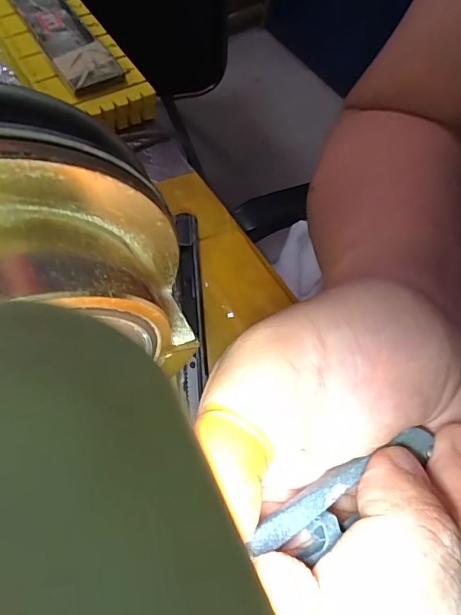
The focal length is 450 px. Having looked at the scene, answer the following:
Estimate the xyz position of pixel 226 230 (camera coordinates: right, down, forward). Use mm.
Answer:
(-6, -56, 318)

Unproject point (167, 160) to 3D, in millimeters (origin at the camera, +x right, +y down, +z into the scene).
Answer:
(-52, -117, 347)

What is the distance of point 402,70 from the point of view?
278 millimetres

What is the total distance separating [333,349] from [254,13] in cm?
177.8

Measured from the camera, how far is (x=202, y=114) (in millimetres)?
1472

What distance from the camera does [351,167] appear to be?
0.914ft

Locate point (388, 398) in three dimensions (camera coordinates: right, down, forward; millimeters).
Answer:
(36, 21, 115)

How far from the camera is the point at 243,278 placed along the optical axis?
296 mm

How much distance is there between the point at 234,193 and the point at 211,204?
1.105 metres

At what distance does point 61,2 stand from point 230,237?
0.885 ft

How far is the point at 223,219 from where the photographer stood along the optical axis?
325 mm

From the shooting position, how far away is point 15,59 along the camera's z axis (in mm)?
347

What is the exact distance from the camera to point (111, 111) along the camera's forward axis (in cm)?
33.0

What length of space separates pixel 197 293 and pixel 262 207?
0.792ft

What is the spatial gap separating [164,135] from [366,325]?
28.9 centimetres

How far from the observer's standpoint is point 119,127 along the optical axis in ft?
1.148

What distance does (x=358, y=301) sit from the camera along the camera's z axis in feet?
0.414
